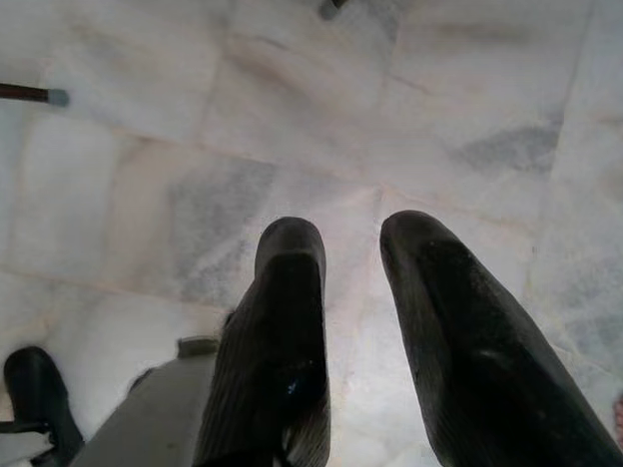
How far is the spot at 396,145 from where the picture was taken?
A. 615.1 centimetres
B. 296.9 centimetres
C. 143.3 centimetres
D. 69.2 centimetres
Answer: D
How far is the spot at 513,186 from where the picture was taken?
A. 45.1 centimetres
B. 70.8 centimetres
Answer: B
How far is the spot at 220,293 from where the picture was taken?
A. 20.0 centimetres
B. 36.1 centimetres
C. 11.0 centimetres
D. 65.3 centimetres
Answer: D
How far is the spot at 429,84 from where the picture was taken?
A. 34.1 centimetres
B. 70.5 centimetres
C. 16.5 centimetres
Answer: B
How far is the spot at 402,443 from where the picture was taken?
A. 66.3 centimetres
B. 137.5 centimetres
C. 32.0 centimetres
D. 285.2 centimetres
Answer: A
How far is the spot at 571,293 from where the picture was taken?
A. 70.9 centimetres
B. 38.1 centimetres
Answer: A
